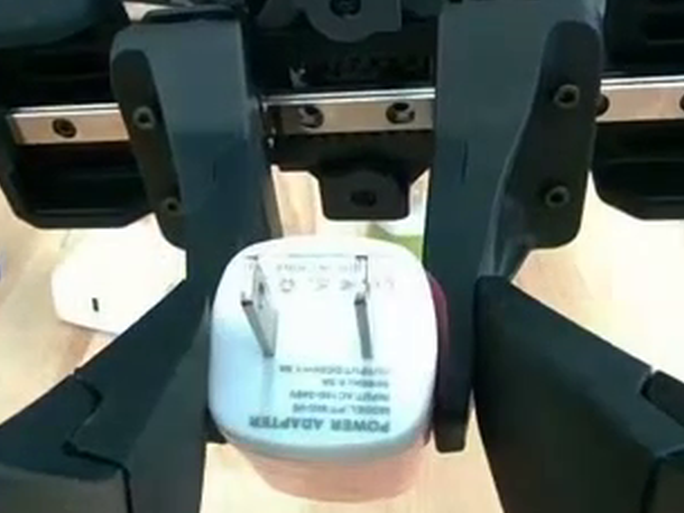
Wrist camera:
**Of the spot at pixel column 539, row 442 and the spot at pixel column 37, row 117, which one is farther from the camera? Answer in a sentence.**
In this photo, of the spot at pixel column 37, row 117 and the spot at pixel column 539, row 442, the more distant one is the spot at pixel column 37, row 117.

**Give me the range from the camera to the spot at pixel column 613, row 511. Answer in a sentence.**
In camera coordinates, the spot at pixel column 613, row 511 has a depth of 71 mm.

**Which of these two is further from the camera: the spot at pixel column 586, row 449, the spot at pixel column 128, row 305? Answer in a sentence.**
Between the spot at pixel column 586, row 449 and the spot at pixel column 128, row 305, the one lying at greater depth is the spot at pixel column 128, row 305.

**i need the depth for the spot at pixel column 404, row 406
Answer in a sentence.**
The spot at pixel column 404, row 406 is at a depth of 94 mm.

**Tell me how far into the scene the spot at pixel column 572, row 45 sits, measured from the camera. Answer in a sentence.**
From the lens, the spot at pixel column 572, row 45 is about 134 mm away.

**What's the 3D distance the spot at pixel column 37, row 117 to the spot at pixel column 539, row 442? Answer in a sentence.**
The direct distance between the spot at pixel column 37, row 117 and the spot at pixel column 539, row 442 works out to 135 mm.

